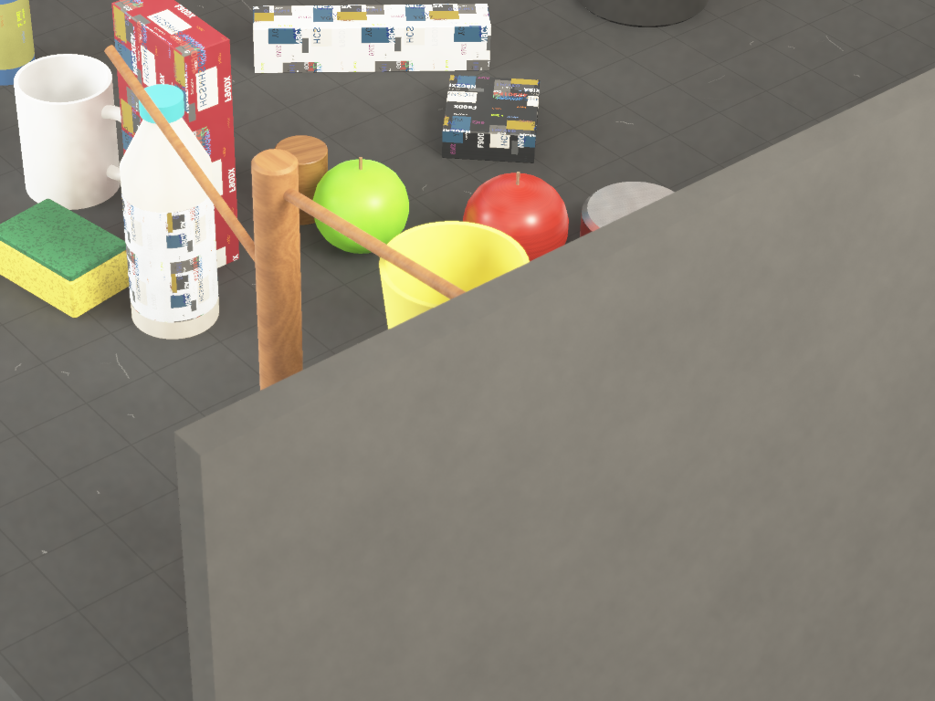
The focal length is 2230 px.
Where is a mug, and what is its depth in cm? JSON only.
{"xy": [68, 130], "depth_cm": 166.7}
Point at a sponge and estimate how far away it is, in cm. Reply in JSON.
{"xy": [62, 257], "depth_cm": 159.5}
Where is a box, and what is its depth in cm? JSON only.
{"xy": [490, 119], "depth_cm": 178.0}
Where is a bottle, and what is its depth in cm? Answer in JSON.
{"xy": [168, 226], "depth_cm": 152.8}
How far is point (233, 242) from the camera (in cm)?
165.3
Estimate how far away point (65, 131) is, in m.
1.668
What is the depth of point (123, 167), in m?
1.523
